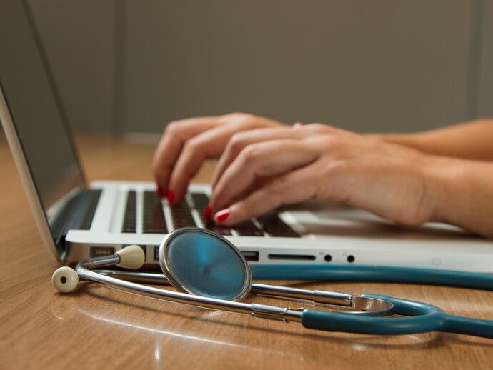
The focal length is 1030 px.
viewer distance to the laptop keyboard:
65.6 centimeters
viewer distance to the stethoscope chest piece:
47.7 centimeters
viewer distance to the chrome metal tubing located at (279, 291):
48.3 centimeters
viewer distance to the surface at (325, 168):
63.1 centimeters
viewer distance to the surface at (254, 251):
54.5 centimeters
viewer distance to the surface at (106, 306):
46.8 centimeters
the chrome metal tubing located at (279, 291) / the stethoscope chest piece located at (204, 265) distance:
3.7 centimeters
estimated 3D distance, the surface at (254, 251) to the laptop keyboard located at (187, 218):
12.0 centimeters
